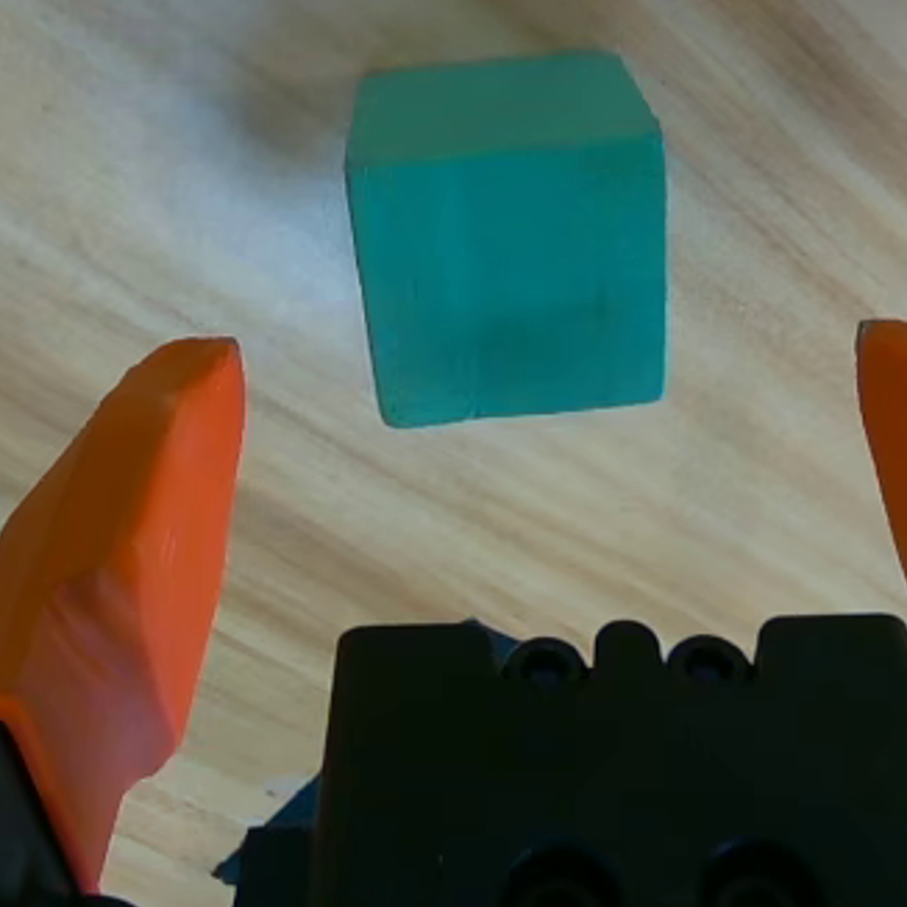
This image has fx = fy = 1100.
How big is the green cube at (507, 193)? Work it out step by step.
True size ≈ 5.4 cm
Endpoints: (495, 61), (529, 412)
Apparent size = √((529 − 495)² + (412 − 61)²) = 353 px
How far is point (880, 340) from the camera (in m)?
0.133
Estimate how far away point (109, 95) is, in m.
0.171
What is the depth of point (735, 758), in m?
0.071
